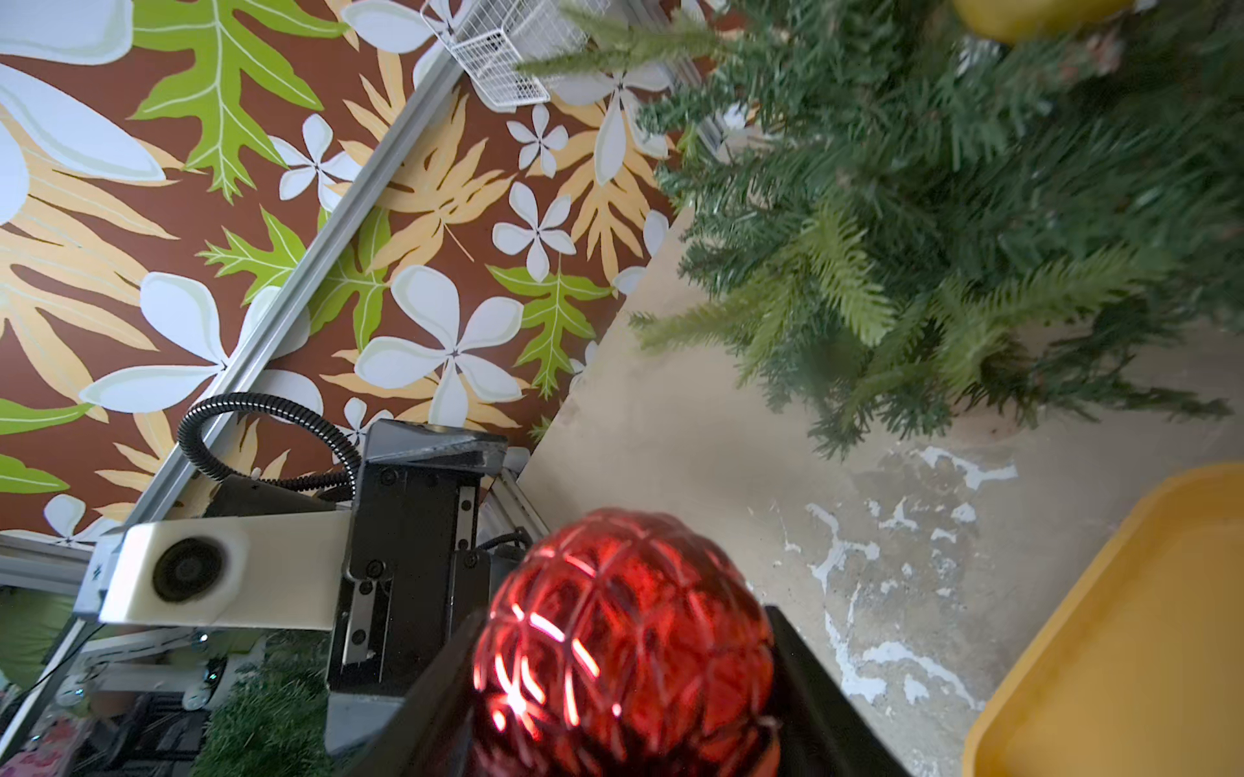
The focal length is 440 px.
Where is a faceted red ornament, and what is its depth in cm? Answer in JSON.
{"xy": [624, 651], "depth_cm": 6.4}
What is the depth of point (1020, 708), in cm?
25.8
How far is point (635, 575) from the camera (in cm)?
7.0
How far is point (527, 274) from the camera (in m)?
0.736
